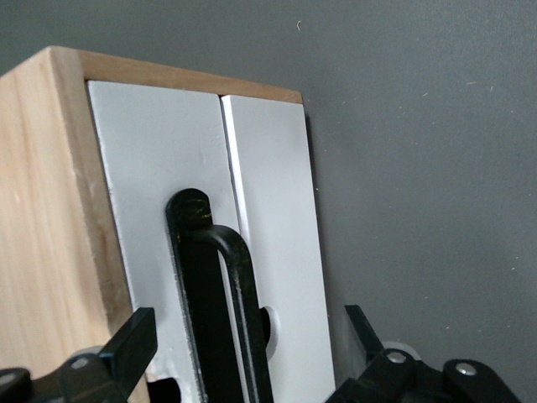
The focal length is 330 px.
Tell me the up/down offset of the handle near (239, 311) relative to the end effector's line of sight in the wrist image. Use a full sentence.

In the gripper's frame, the handle near (239, 311) sits relative to its pointing line, up or down, at 1.1 centimetres up.

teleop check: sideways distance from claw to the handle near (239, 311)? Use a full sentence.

The arm's lateral step to align the jaws with the handle near (239, 311) is 0.5 centimetres to the left.

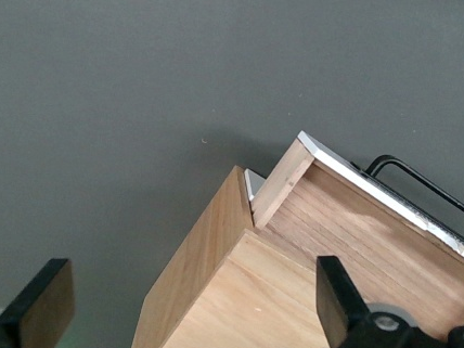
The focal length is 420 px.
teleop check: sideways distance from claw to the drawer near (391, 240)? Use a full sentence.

The arm's lateral step to align the jaws with the drawer near (391, 240) is 20.6 centimetres to the right.

